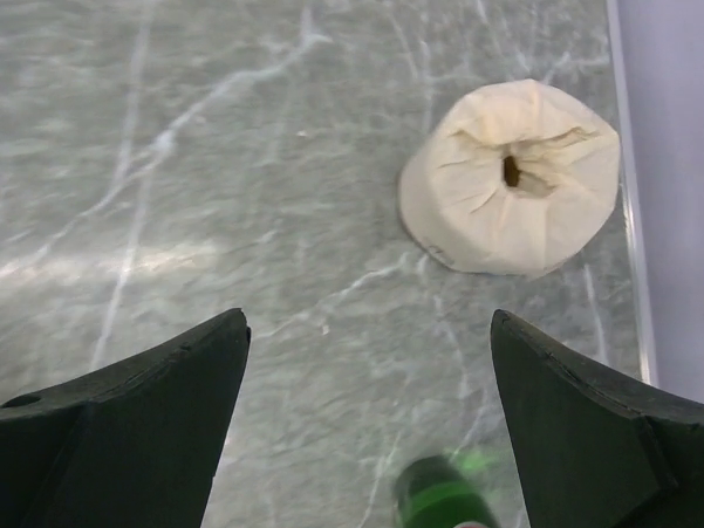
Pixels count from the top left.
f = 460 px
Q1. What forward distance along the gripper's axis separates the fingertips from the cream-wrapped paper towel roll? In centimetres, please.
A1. Roughly 13.1 cm.

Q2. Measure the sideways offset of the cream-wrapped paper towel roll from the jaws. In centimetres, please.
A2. Approximately 9.8 cm to the right.

